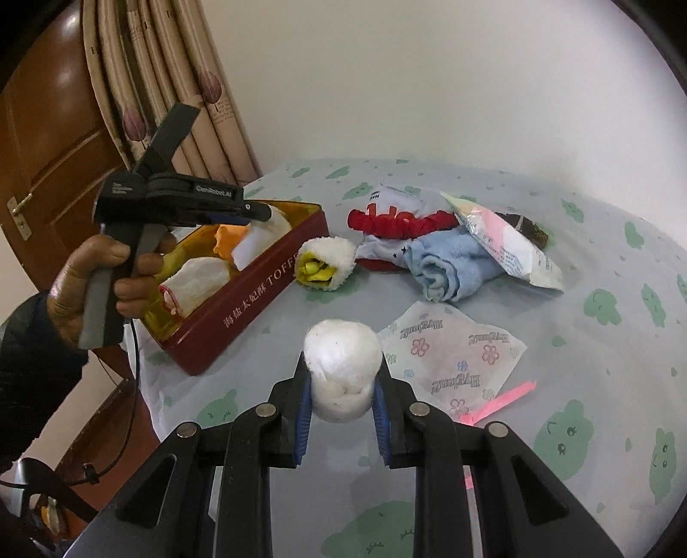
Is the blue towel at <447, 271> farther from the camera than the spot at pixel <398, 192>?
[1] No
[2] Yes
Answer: [1] No
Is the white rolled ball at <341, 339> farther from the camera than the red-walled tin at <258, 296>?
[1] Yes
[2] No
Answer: [2] No
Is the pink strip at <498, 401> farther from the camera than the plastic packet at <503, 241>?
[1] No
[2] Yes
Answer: [1] No
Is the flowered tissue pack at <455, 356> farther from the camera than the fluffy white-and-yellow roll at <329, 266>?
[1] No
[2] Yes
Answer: [1] No
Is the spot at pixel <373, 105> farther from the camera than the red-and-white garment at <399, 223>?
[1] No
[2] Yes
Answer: [2] Yes
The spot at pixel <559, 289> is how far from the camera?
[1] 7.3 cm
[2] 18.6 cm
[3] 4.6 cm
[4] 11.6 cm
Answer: [2] 18.6 cm
